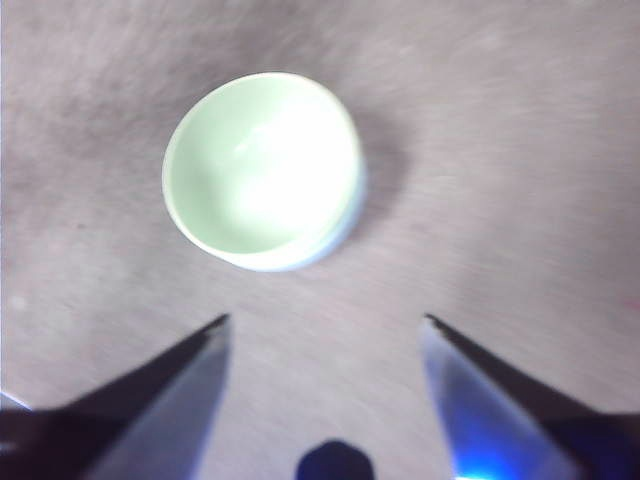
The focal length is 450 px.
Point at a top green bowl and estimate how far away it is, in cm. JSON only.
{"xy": [262, 167], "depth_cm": 38.6}
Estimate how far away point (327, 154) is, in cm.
37.6
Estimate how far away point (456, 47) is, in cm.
40.6
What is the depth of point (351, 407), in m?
0.335
